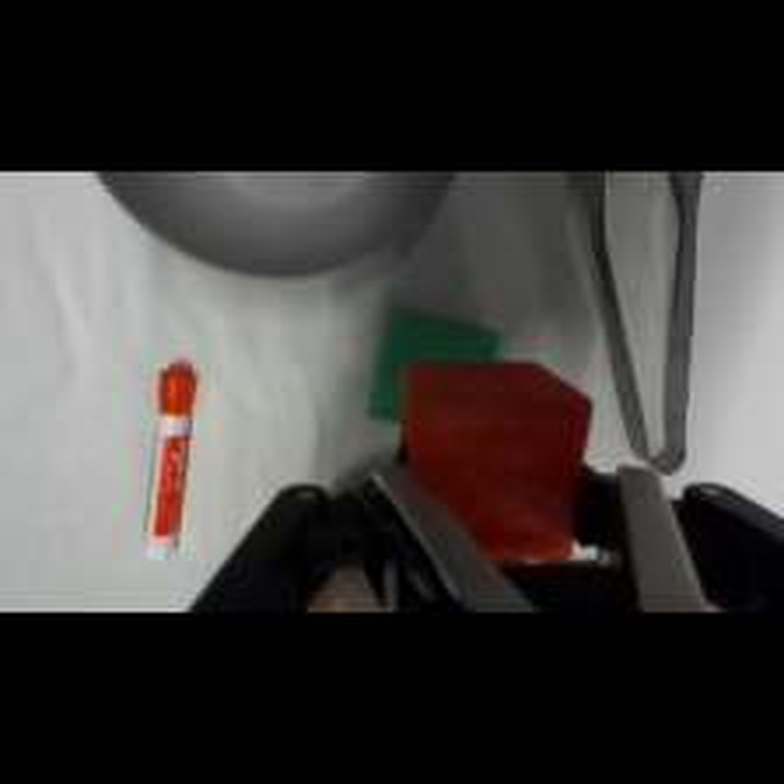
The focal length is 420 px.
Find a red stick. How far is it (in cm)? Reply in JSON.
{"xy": [169, 460], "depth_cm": 25.7}
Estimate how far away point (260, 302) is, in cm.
25.0
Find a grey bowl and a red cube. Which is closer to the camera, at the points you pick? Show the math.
Grey bowl: at (281, 218), depth ~ 23.6 cm
Red cube: at (495, 456), depth ~ 12.3 cm
Comparison: 12.3 < 23.6
Closer: red cube
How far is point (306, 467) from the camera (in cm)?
27.1
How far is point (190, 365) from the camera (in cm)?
25.8
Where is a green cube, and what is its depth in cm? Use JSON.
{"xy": [418, 351], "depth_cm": 20.2}
